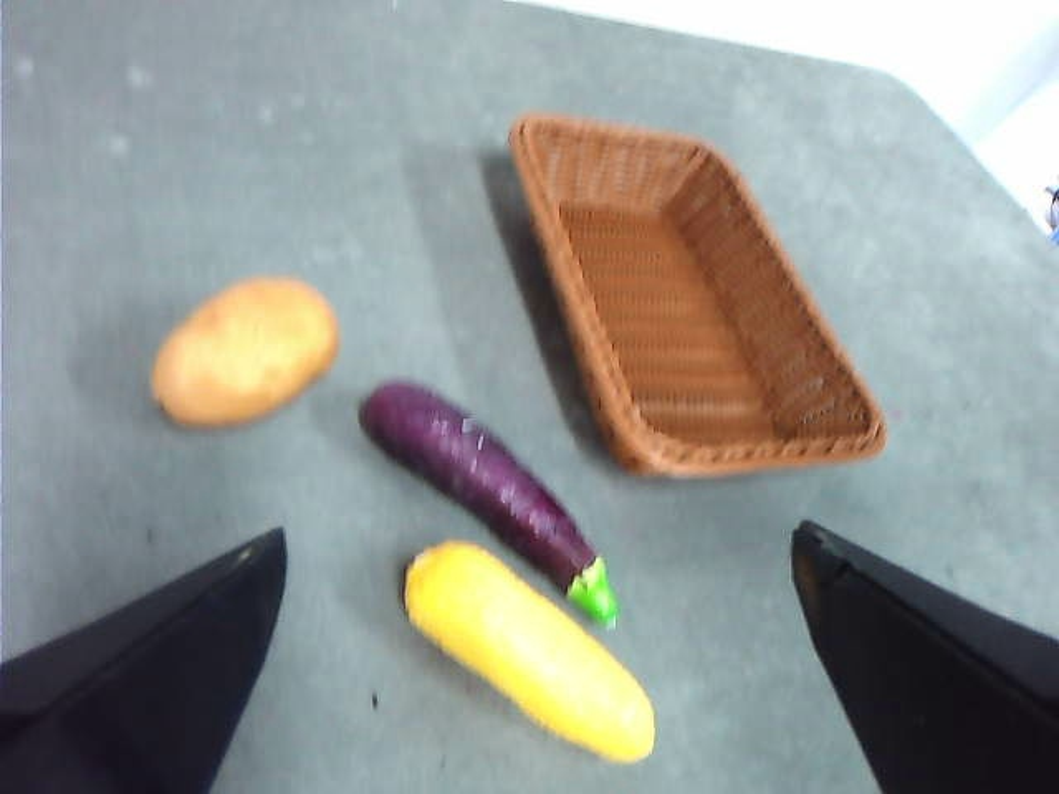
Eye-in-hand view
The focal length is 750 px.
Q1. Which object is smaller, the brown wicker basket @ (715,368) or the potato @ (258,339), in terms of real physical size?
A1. potato

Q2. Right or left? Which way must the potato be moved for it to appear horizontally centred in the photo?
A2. right

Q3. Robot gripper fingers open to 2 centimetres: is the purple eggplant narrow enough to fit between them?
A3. no

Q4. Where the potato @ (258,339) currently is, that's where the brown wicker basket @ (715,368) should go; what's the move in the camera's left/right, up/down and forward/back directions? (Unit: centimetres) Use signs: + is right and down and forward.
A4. (-25.7, -0.6, -18.7)

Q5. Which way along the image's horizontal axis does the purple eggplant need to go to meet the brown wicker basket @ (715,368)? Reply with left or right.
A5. right

